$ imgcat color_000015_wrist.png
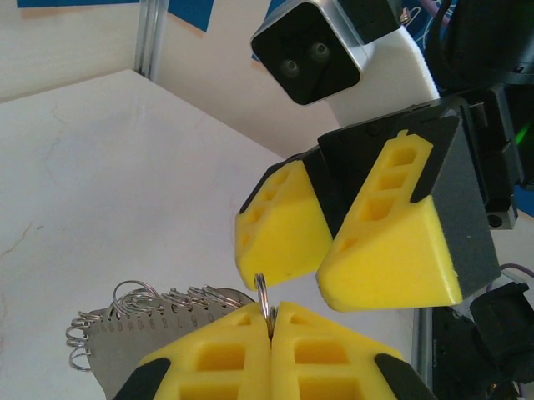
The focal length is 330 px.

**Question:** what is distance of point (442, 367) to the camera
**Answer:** 43.1 centimetres, roughly.

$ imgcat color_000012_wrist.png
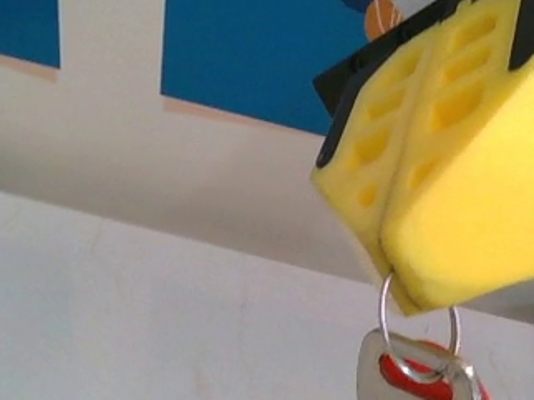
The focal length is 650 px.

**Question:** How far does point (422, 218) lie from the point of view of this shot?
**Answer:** About 9.3 centimetres.

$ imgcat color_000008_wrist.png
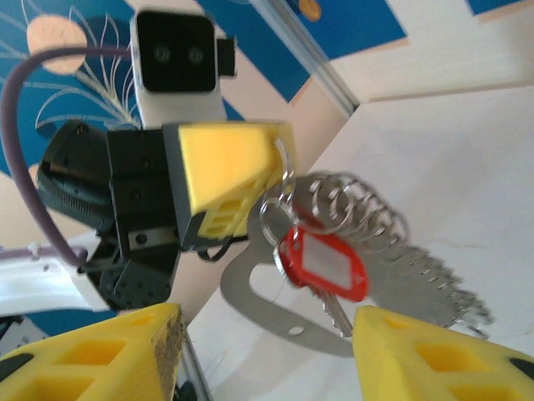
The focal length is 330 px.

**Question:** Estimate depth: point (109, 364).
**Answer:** Roughly 6.1 centimetres from the viewpoint.

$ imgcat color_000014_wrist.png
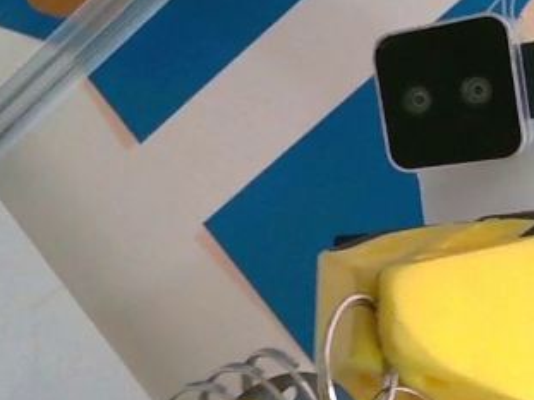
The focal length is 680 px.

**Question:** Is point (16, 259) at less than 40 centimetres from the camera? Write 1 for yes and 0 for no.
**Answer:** 0

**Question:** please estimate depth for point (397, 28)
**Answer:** Maybe 67.2 centimetres.

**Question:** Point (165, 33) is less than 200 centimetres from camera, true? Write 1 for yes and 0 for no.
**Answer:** 1

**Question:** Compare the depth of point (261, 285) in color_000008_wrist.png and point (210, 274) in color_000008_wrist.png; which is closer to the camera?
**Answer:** That's point (261, 285) in color_000008_wrist.png.

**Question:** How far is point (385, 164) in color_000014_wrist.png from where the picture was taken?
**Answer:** Maybe 67.7 centimetres.

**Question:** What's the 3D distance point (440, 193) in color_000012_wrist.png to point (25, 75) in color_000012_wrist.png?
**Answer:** The distance is about 74.3 centimetres.

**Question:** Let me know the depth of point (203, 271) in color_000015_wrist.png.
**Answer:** Roughly 41.7 centimetres from the viewpoint.

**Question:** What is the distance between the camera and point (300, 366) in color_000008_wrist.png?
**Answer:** Its depth is about 48.5 centimetres.

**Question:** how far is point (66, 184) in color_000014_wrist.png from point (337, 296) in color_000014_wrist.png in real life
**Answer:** It comes to 69.3 centimetres.

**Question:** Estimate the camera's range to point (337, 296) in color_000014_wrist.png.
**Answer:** Around 12.7 centimetres.

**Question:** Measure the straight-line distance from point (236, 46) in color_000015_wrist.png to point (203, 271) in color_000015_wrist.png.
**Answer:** Estimated: 47.7 centimetres.

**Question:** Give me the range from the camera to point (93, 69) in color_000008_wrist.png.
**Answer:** That's 65.9 centimetres.

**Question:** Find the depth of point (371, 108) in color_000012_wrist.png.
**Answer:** About 13.1 centimetres.

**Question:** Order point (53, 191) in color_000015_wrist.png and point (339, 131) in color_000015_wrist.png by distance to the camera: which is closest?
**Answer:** That's point (339, 131) in color_000015_wrist.png.

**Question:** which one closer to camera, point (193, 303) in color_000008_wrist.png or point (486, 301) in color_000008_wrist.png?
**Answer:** That's point (486, 301) in color_000008_wrist.png.

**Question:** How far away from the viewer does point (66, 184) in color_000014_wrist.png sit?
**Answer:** It's 77.9 centimetres away.

